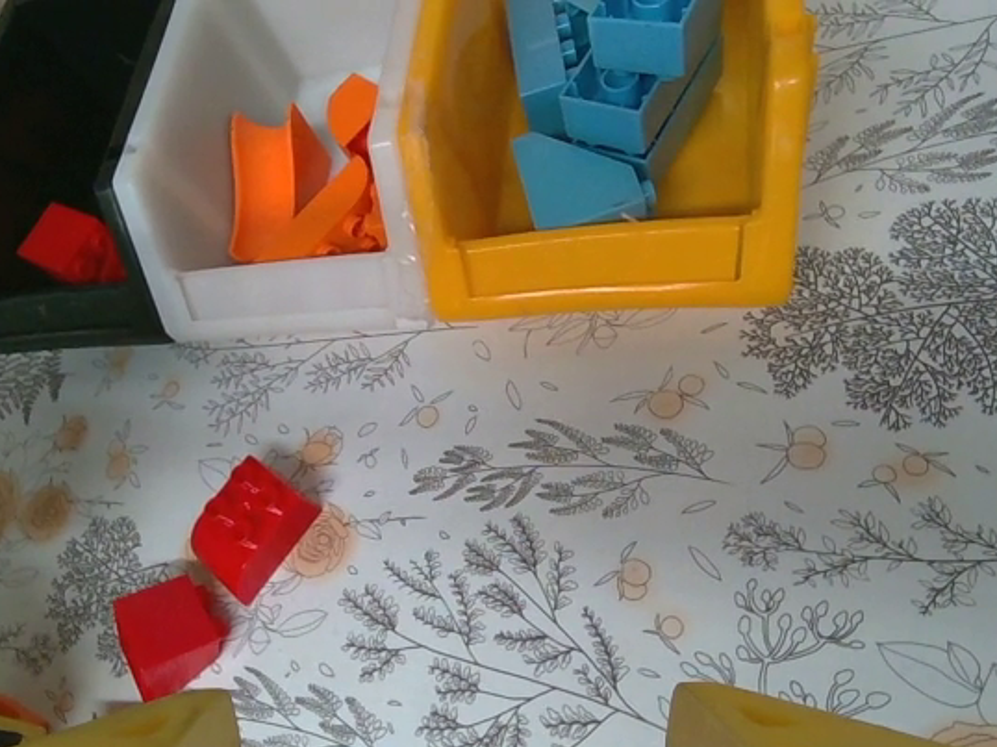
After flipping this image so top swaps with bottom, is the white bin @ (199, 167) on the left or right?
Answer:
left
To retreat from the white bin @ (199, 167), should a gripper at the image's centre head right or left in the picture?
Answer:
right
